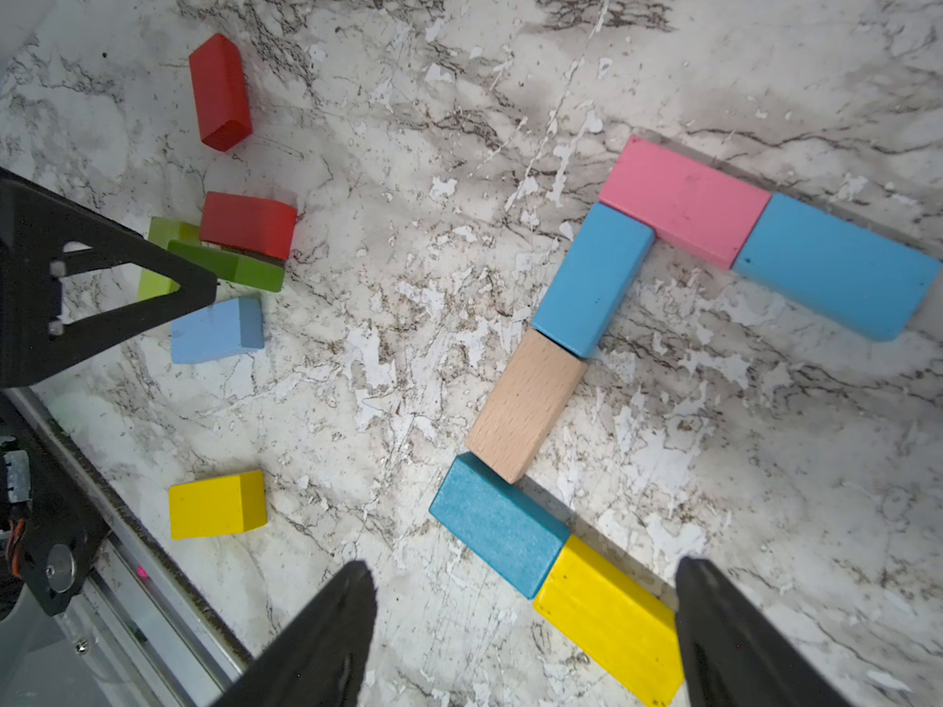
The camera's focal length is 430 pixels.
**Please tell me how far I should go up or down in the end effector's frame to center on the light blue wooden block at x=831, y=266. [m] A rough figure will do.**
0.04 meters up

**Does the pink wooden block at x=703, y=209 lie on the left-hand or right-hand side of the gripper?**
right

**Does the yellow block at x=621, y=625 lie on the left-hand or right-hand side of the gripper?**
right

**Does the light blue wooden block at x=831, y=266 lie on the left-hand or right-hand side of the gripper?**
right

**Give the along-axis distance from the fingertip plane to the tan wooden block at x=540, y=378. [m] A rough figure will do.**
0.10 meters

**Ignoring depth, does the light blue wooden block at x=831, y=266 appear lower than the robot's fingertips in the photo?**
no

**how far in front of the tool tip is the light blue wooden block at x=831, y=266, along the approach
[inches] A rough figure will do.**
4 inches

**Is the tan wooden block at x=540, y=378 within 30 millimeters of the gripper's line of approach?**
yes

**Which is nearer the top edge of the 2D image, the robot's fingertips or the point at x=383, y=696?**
the robot's fingertips

